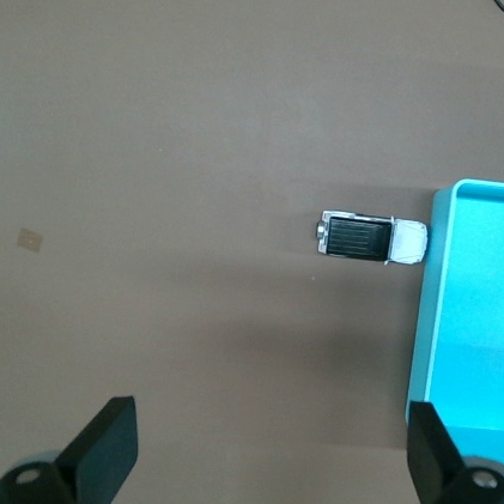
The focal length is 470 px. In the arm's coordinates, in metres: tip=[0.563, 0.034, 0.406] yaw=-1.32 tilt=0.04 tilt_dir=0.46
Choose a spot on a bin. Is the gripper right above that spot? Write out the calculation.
Bin: at (436, 303)
Spot straight below the gripper: (297, 265)
Error right in the picture ~ 0.144 m
Error up in the picture ~ -0.030 m
Picture right, in the arm's axes = (cos(yaw), sin(yaw)) = (cos(-1.32), sin(-1.32)) = (0.248, -0.969)
Picture up, in the arm's axes = (-sin(yaw), cos(yaw)) = (0.969, 0.248)
Move = error right * picture right + error up * picture up = 0.144 * (0.248, -0.969) + (-0.030) * (0.969, 0.248) = (0.007, -0.147) m
Goal = tip + move = (0.563, 0.034) + (0.007, -0.147) = (0.570, -0.113) m
Distance to move = sqrt(0.007**2 + (-0.147)**2) = 0.147 m
Lined up (within 0.02 m)? 0.147 >= 0.02, so no
